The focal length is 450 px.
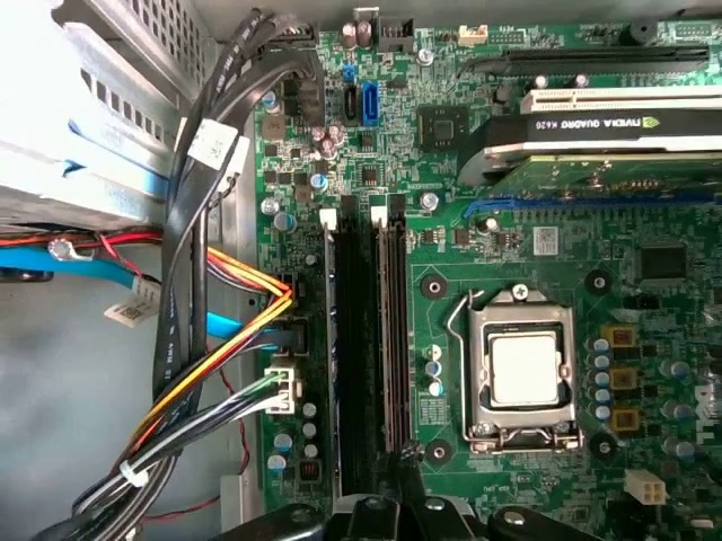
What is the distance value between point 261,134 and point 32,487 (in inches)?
7.85

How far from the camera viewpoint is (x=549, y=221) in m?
0.20

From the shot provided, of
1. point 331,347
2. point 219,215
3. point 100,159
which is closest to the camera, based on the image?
point 100,159

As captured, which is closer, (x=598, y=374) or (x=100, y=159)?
(x=100, y=159)

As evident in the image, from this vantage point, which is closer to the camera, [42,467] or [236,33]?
[236,33]

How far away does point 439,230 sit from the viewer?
0.20m

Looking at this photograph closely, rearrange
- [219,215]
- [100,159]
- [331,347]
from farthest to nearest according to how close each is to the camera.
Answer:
1. [219,215]
2. [331,347]
3. [100,159]

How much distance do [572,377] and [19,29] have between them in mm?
214

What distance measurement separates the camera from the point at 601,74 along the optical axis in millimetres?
197

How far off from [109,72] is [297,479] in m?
0.17

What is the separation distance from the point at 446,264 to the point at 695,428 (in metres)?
0.14

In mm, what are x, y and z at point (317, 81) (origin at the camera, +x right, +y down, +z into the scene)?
(-16, -73, 168)

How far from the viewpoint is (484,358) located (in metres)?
0.20

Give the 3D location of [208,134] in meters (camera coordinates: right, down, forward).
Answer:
(-0.045, -0.043, 0.134)

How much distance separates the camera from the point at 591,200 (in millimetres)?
194

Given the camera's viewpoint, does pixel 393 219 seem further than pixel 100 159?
Yes

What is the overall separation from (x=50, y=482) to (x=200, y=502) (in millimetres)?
72

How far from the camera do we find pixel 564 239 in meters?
0.20

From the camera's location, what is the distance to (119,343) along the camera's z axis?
21.4cm

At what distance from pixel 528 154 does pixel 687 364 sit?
0.13 metres

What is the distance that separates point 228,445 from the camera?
212 mm

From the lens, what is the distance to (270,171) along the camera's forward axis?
0.655 feet

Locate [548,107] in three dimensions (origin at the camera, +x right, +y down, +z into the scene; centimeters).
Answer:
(7.9, -7.1, 18.6)
